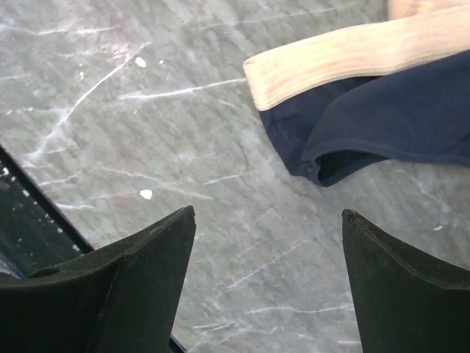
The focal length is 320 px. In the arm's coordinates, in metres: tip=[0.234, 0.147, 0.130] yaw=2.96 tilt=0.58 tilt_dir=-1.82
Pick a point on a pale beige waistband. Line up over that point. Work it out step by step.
Pale beige waistband: pixel (374, 49)
Spot straight below the gripper: (265, 155)
Gap right in the image ~ 0.077 m
Gap up in the image ~ 0.080 m
Image right, in the arm's axes = (cos(yaw), sin(yaw)) = (cos(2.96), sin(2.96)) = (-0.984, 0.181)
Image up, in the arm's axes = (-sin(yaw), cos(yaw)) = (-0.181, -0.984)
Move = gap right * image right + gap up * image up = 0.077 * (-0.984, 0.181) + 0.080 * (-0.181, -0.984) = (-0.090, -0.065) m
Target = tip + move = (0.234, 0.147) + (-0.090, -0.065) = (0.144, 0.082) m
Length of the move = sqrt((-0.090)**2 + (-0.065)**2) = 0.111 m
Lined up to begin with (within 0.02 m)? 0.111 >= 0.02, so no
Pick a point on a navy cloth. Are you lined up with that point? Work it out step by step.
Navy cloth: pixel (468, 109)
Spot straight below the gripper: (265, 155)
Gap right in the image ~ 0.141 m
Gap up in the image ~ 0.040 m
Image right, in the arm's axes = (cos(yaw), sin(yaw)) = (cos(2.96), sin(2.96)) = (-0.984, 0.181)
Image up, in the arm's axes = (-sin(yaw), cos(yaw)) = (-0.181, -0.984)
Move = gap right * image right + gap up * image up = 0.141 * (-0.984, 0.181) + 0.040 * (-0.181, -0.984) = (-0.146, -0.014) m
Target = tip + move = (0.234, 0.147) + (-0.146, -0.014) = (0.088, 0.133) m
Length of the move = sqrt((-0.146)**2 + (-0.014)**2) = 0.147 m
Lined up (within 0.02 m)? 0.147 >= 0.02, so no
